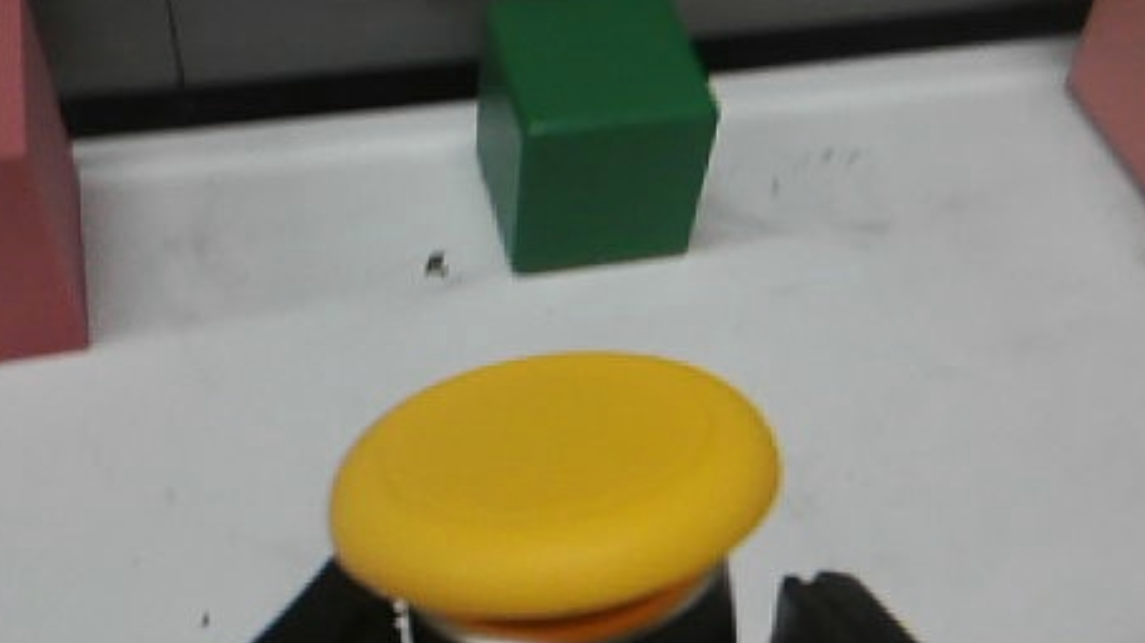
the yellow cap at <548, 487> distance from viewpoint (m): 0.101
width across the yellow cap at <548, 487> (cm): 3.8
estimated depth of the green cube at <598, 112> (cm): 29.0
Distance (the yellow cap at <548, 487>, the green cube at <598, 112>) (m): 0.201
